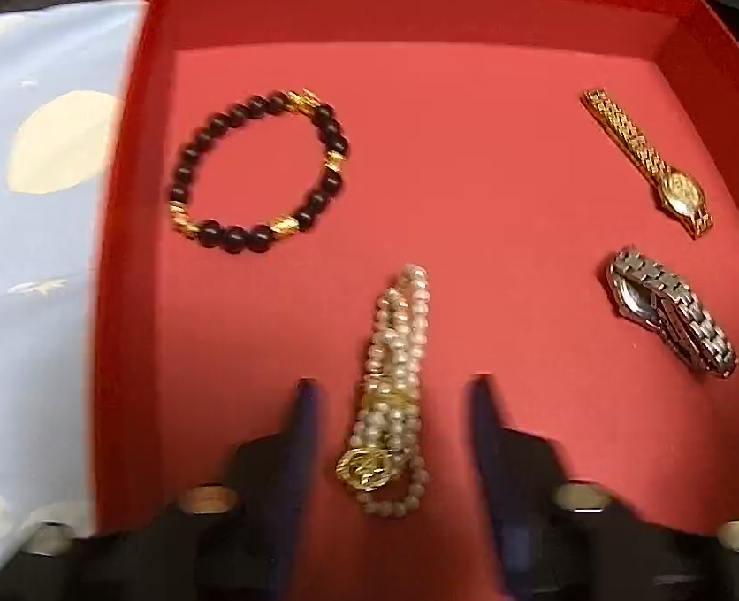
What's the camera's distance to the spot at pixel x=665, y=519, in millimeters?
146 millimeters

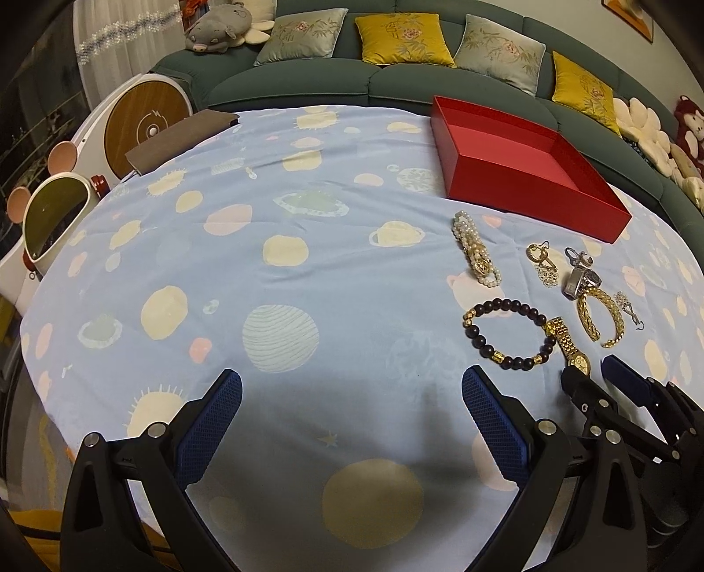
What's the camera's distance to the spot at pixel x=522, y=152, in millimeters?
333 millimeters

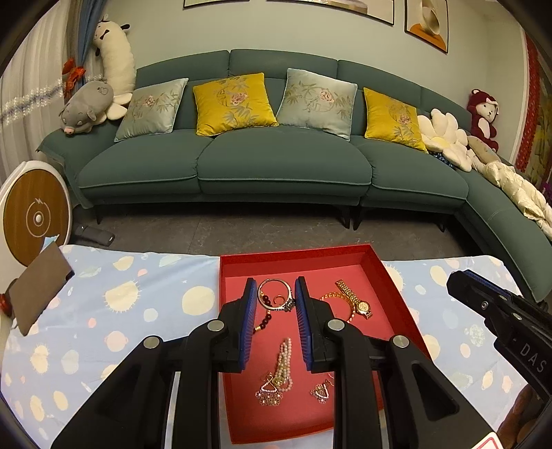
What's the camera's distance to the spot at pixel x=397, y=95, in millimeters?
1107 millimeters

